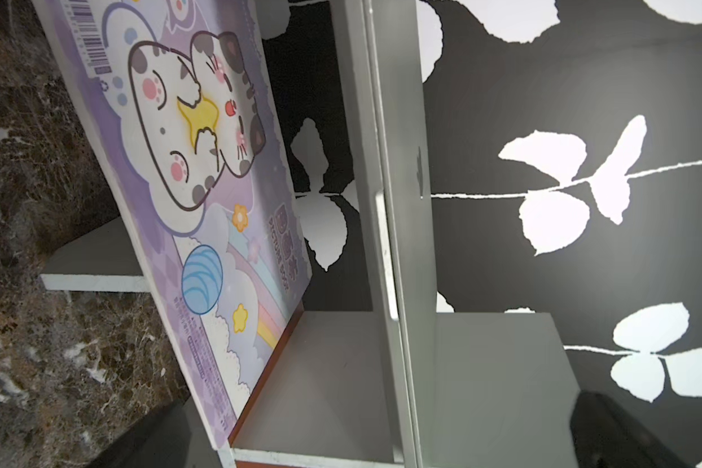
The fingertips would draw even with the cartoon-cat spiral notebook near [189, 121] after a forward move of 16.9 cm.
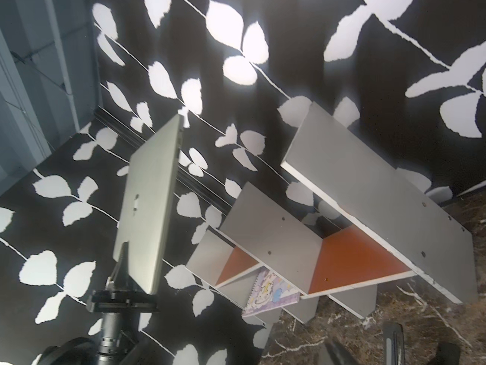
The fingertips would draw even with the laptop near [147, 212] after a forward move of 23.9 cm.
